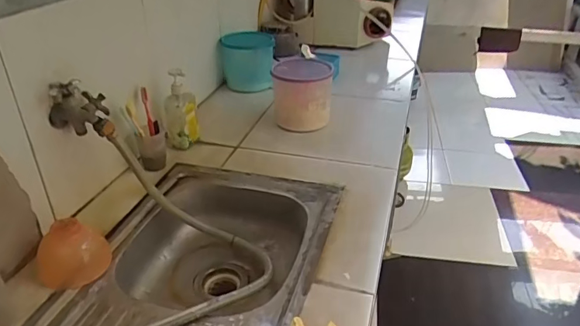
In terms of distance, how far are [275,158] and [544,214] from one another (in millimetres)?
1741

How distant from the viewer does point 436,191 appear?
2331 millimetres

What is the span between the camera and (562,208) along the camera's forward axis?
90.08 inches

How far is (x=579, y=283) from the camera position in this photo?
6.144 feet

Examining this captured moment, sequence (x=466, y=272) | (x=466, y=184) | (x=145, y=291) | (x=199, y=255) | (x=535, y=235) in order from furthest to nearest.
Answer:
(x=466, y=184) > (x=535, y=235) > (x=466, y=272) > (x=199, y=255) > (x=145, y=291)

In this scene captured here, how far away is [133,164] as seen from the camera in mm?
888

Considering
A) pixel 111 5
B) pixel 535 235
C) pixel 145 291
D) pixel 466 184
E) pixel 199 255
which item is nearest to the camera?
pixel 145 291

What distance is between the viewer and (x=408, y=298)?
173.3 centimetres

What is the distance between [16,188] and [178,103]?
1.392ft

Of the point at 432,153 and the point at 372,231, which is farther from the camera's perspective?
the point at 432,153

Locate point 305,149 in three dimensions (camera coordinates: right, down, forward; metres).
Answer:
(0.042, -0.037, 1.248)

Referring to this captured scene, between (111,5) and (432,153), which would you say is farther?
(432,153)

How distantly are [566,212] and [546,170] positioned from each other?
34.3cm

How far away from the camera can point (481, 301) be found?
1.773 m

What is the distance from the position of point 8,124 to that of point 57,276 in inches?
10.60

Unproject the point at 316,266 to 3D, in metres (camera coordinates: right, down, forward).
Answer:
(0.045, 0.179, 0.800)

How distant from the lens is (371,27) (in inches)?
70.98

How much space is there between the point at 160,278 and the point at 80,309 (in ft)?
0.681

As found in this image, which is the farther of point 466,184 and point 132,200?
point 466,184

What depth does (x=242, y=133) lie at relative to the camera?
139.4 centimetres

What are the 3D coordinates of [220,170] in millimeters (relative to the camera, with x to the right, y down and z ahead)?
(-161, 17, 1077)

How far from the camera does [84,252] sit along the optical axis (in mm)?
788

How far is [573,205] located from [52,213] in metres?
2.344
